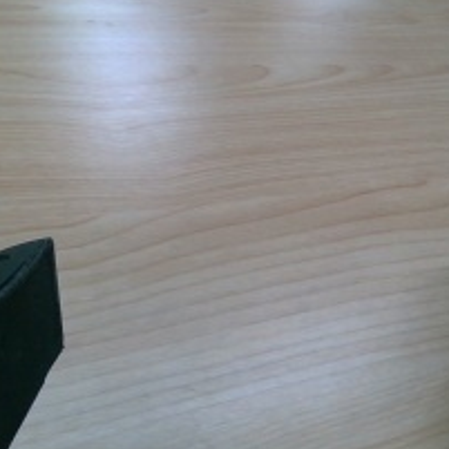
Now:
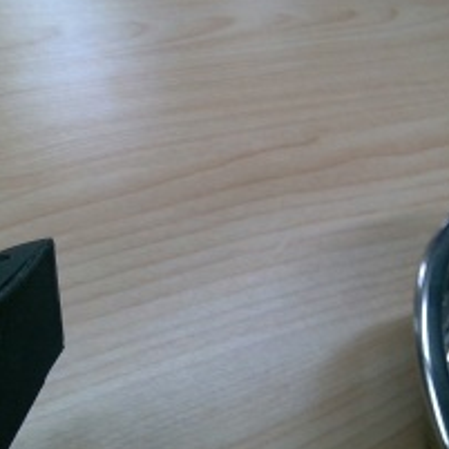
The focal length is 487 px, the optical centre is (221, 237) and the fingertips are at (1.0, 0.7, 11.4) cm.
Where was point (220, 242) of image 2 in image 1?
[348, 268]
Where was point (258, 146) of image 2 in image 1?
[374, 184]
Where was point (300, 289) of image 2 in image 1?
[421, 315]
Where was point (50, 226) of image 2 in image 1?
[204, 241]
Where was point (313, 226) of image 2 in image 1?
[431, 260]
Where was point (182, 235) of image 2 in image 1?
[314, 259]
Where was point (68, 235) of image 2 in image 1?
[219, 250]
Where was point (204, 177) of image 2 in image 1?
[330, 209]
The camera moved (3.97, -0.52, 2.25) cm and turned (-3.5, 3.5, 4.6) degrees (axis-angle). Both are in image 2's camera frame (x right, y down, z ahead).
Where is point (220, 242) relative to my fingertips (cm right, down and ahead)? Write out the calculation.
Match in image 1: (348, 268)
Lens distortion: small
With the camera's turn undone = (348, 268) rotated by (3.5, -3.5, -4.6) degrees = (317, 229)
Parallax in x = 317 - 220 = 97 px
Pixels from centre = 317 - 221 = 96 px
Depth = (focal length * move right - pixels from centre * move ahead) / parallax = (487 * 3.97 - 96 * 2.25) / 97 = (1933.39 - 216) / 97 = 1717.39 / 97 = 17.7 cm
Right of the camera = (x - centre x) * depth / focal length = (220 - 221) * 17.7 / 487 = 0.0 cm
Down from the camera = (y - centre y) * depth / focal length = (242 - 237) * 17.7 / 487 = 0.2 cm
From the fingertips = (right, down, depth) - fingertips = (0.0, 0.2, 17.7) - (1.0, 0.7, 11.4) = (-1.0, -0.5, 6.3) cm
Would the fingertips close on that exact spot? no
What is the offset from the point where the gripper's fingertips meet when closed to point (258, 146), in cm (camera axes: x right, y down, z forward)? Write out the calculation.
Match in image 1: (374, 184)
Lens distortion: small
With the camera's turn undone = (374, 184) rotated by (3.5, -3.5, -4.6) degrees = (337, 144)
Parallax in x = 337 - 258 = 79 px
Pixels from centre = 337 - 221 = 116 px
Depth = (focal length * move right - pixels from centre * move ahead) / parallax = (487 * 3.97 - 116 * 2.25) / 79 = (1933.39 - 261) / 79 = 1672.39 / 79 = 21.2 cm
Right of the camera = (x - centre x) * depth / focal length = (258 - 221) * 21.2 / 487 = 1.6 cm
Down from the camera = (y - centre y) * depth / focal length = (146 - 237) * 21.2 / 487 = -4.0 cm
From the fingertips = (right, down, depth) - fingertips = (1.6, -4.0, 21.2) - (1.0, 0.7, 11.4) = (0.6, -4.7, 9.8) cm
Would the fingertips close on that exact spot? no
